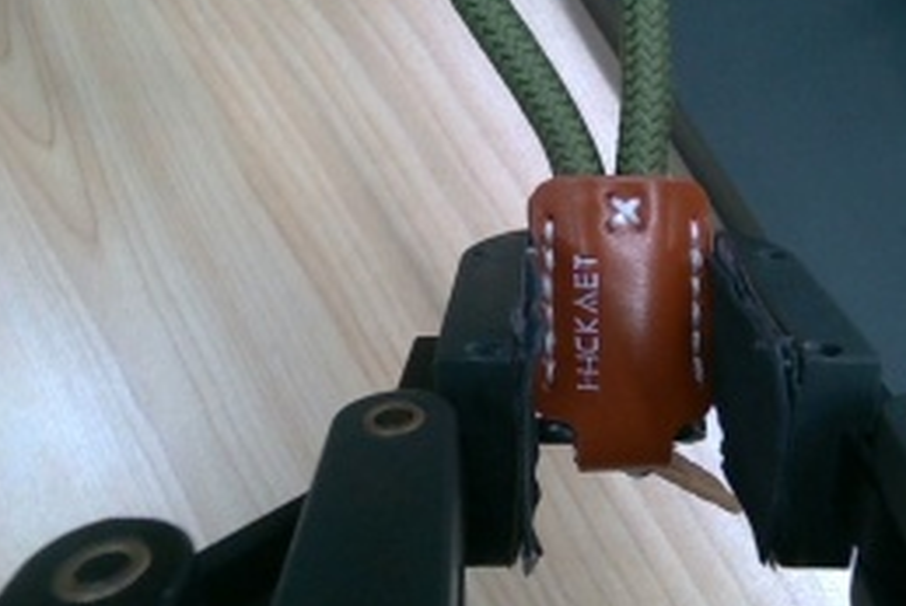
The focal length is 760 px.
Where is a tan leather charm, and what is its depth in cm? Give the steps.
Location: (617, 225)
Endpoints: (620, 176), (620, 467)
Apparent size = 467 - 176 = 291 px
Physical size: about 3.7 cm
Distance = focal length * physical size / apparent size = 760 * 3.7 / 291 = 9.7 cm
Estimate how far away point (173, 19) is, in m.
0.27
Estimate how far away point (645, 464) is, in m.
0.10
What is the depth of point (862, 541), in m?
0.07
